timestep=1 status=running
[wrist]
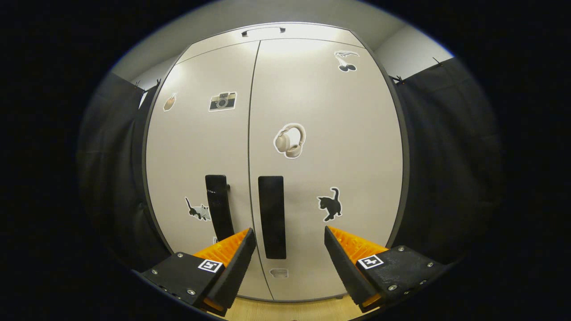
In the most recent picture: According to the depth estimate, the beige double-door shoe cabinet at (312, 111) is 10 in from the camera.
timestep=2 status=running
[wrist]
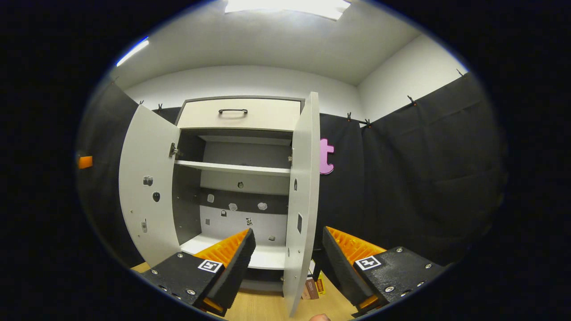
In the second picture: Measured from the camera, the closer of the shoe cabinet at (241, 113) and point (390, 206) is the shoe cabinet at (241, 113).
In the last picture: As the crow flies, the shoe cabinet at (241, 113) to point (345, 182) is 19 in.
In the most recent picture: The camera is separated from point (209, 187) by 17 in.
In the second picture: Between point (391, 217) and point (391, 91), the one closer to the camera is point (391, 217).
